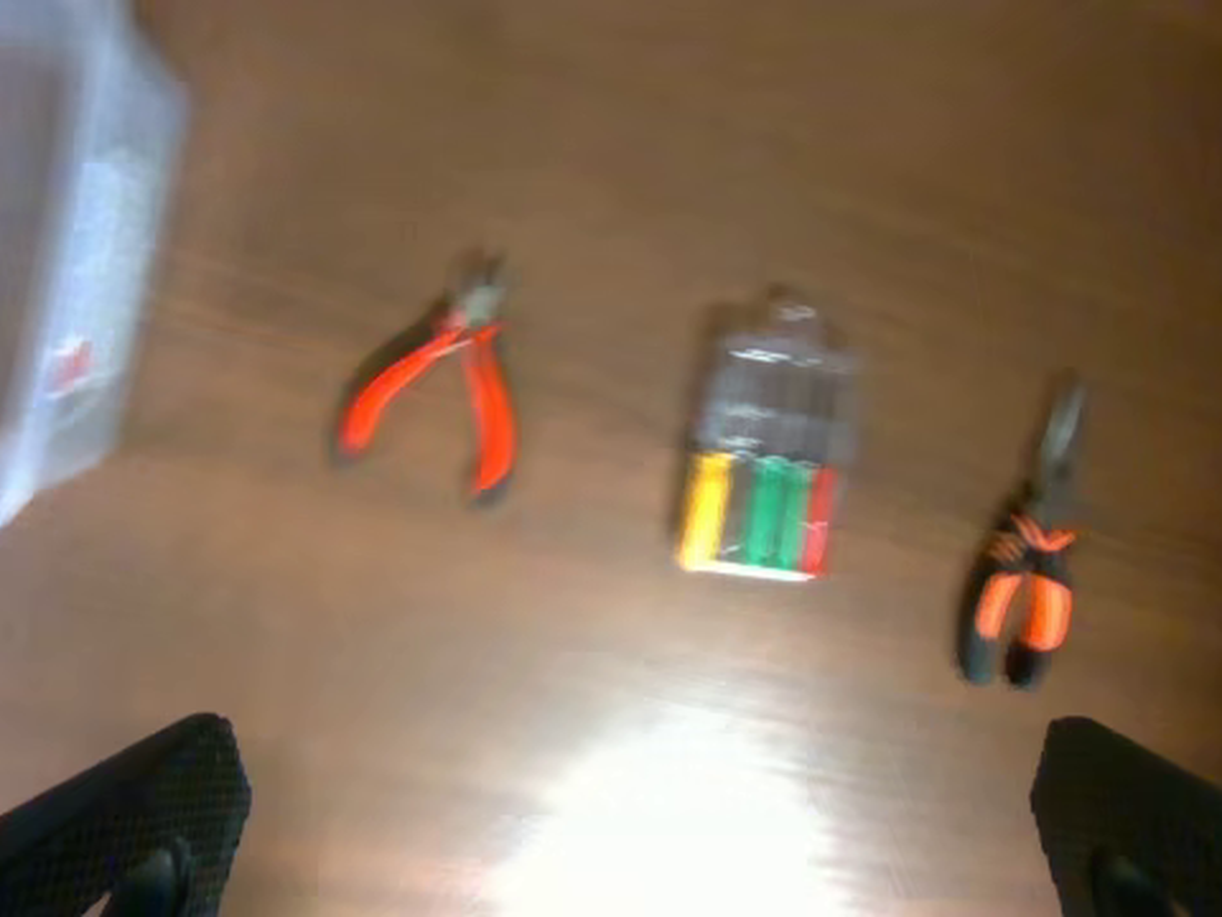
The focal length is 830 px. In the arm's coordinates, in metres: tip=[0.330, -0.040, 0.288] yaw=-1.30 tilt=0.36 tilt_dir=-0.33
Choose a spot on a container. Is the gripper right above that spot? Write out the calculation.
Container: pixel (8, 103)
Spot straight below the gripper: (505, 448)
Offset right in the picture ≈ -0.194 m
Offset up in the picture ≈ 0.143 m
Picture right, in the arm's axes = (cos(yaw), sin(yaw)) = (cos(-1.30), sin(-1.30)) = (0.267, -0.964)
Picture up, in the arm's axes = (-sin(yaw), cos(yaw)) = (0.964, 0.267)
Move = offset right * picture right + offset up * picture up = -0.194 * (0.267, -0.964) + 0.143 * (0.964, 0.267) = (0.086, 0.225) m
Goal = tip + move = (0.330, -0.040) + (0.086, 0.225) = (0.416, 0.185) m
Distance to move = sqrt(0.086^2 + 0.225^2) = 0.241 m
Lined up (within 0.02 m)? 0.241 >= 0.02, so no
